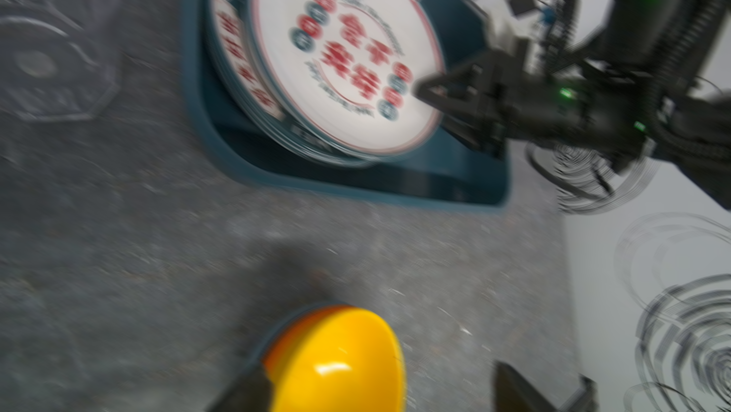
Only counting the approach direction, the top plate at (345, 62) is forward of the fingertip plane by 0.219m.
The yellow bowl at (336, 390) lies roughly 0.150m from the fingertips.
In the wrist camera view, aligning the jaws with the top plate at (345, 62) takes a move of 0.029m left and 0.092m up.
